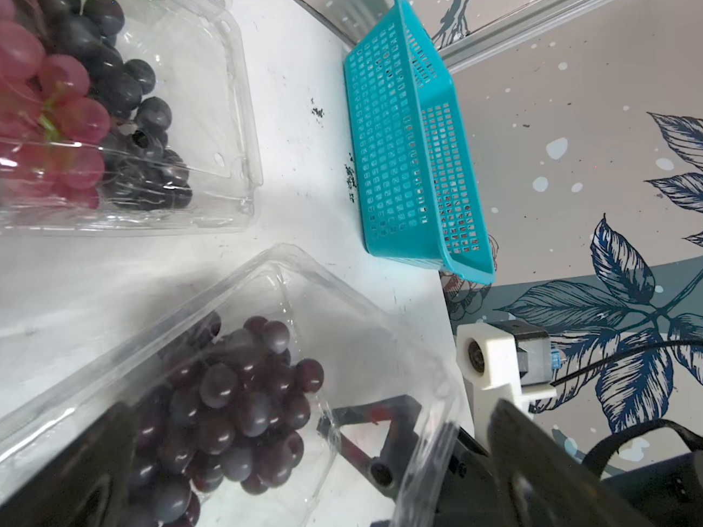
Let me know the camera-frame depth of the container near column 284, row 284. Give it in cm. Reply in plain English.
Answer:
About 31.8 cm.
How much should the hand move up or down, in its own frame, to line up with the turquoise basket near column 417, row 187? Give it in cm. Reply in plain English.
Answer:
Move the gripper 7.3 cm down.
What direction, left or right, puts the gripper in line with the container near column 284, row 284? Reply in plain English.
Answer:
Pretty sure it's left.
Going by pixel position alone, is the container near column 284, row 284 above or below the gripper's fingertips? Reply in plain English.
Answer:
The container near column 284, row 284 appears above the gripper's fingertips in the picture.
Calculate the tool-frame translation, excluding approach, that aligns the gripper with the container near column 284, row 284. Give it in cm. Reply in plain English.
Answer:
You'd move 2.2 cm left and 10.9 cm down.
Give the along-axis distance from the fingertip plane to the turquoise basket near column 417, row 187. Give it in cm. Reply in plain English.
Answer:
It's 31.1 cm.
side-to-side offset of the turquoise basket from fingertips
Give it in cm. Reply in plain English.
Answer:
12.0 cm right.
